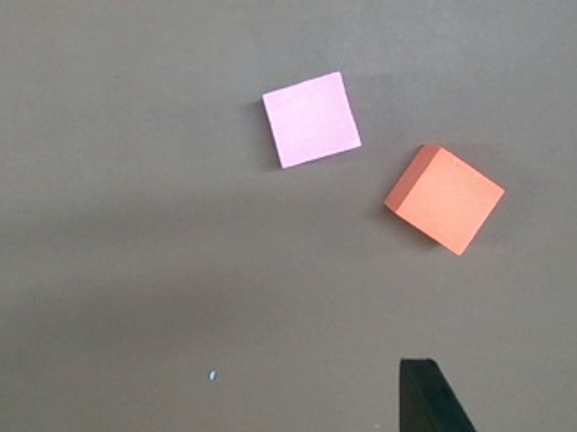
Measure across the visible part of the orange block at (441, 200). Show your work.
Actual size ≈ 5.9 cm
Edges: (422, 229), (466, 165)
Size in the image = √((466 − 422)² + (229 − 165)²) = 78 px
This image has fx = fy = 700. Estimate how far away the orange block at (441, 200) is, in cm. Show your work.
Depth = focal length × actual size ÷ size in the image = 700 × 5.9 ÷ 78 = 52.9 cm
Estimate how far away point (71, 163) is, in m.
0.61
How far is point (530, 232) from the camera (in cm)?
58.8
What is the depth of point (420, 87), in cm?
59.3
